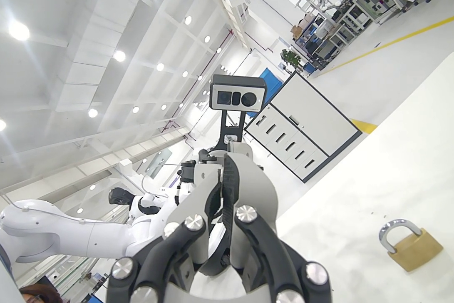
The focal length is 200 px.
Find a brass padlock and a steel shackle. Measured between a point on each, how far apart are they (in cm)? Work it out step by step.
Brass padlock: pixel (418, 246), depth ≈ 18.5 cm
Steel shackle: pixel (400, 222), depth ≈ 18.8 cm
Offset across the image ≈ 3.3 cm
Depth offset = 18.8 - 18.5 = 0.3 cm
Straight-line distance = √(offset across the image² + depth offset²) = √(3.3² + 0.3²) = 3.3 cm
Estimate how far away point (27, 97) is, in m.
2.828
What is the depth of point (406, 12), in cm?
295.9
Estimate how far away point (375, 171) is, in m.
0.350
